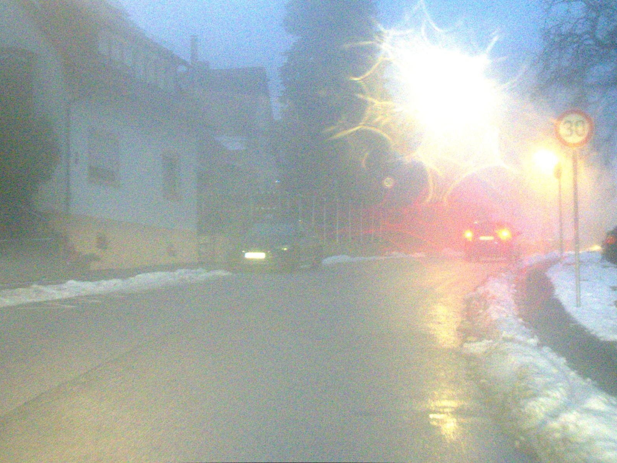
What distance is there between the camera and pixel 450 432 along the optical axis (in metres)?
9.29

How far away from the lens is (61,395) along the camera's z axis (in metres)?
10.9

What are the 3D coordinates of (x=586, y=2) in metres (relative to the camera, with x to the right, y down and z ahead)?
(6.31, -5.16, 30.05)

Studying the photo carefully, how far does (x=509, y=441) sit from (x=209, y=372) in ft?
14.6

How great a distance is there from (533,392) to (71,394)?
3.84m

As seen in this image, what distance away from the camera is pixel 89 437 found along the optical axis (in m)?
9.06

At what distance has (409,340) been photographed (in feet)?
52.9

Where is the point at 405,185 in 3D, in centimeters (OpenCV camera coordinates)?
(462, -217, 6321)

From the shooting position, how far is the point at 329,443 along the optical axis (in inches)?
343

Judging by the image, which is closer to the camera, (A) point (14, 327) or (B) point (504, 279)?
(A) point (14, 327)

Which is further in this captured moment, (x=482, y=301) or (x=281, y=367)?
(x=482, y=301)

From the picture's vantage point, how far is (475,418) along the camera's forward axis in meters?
9.90

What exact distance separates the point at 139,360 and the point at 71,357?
752 mm

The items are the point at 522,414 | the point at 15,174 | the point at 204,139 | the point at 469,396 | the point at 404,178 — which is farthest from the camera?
the point at 404,178

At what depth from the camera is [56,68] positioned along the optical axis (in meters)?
31.8

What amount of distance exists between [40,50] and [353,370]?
21.1 metres

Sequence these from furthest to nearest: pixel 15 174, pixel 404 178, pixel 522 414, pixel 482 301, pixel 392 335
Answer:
pixel 404 178 → pixel 15 174 → pixel 482 301 → pixel 392 335 → pixel 522 414

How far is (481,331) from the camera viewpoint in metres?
16.6

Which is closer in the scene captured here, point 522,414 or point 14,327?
point 522,414

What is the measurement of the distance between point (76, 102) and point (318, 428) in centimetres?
2349

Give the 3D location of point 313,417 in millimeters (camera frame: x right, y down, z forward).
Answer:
(40, 1390, 9961)

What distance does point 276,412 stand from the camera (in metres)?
10.1

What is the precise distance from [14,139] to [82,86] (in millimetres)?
6263
